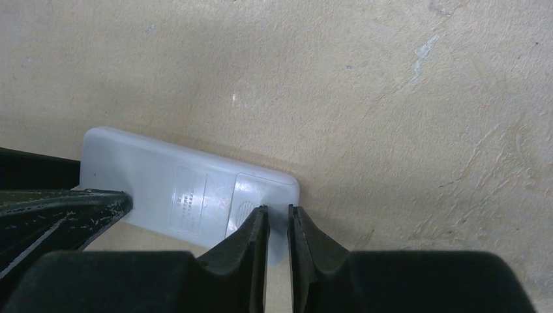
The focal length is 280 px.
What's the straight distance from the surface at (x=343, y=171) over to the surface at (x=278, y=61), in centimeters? 7.0 centimeters
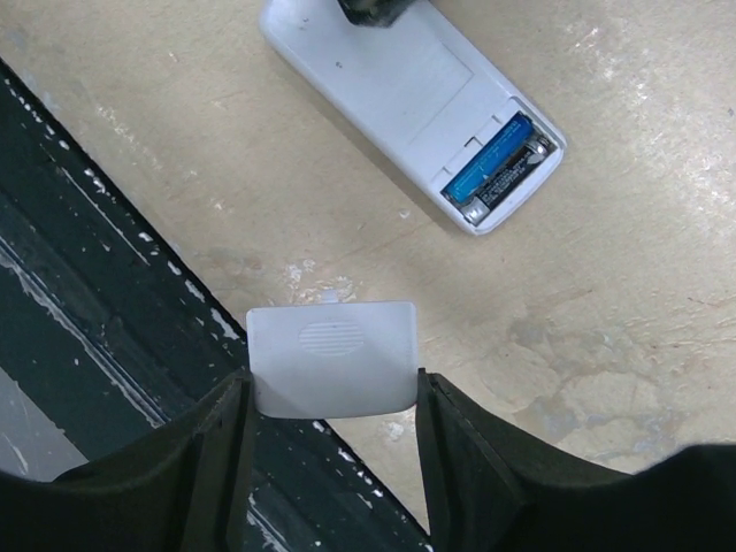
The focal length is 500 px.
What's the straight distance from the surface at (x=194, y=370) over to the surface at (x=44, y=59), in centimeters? 16.4 centimeters
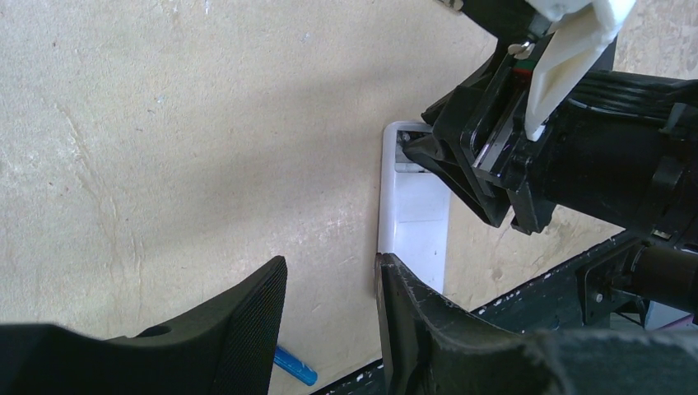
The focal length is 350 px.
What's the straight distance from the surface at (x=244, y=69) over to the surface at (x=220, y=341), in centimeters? 17.3 centimeters
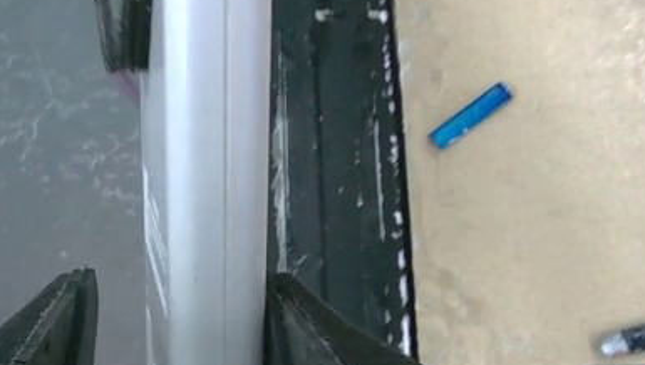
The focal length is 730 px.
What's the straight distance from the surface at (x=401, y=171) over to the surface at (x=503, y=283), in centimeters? 7.1 centimeters
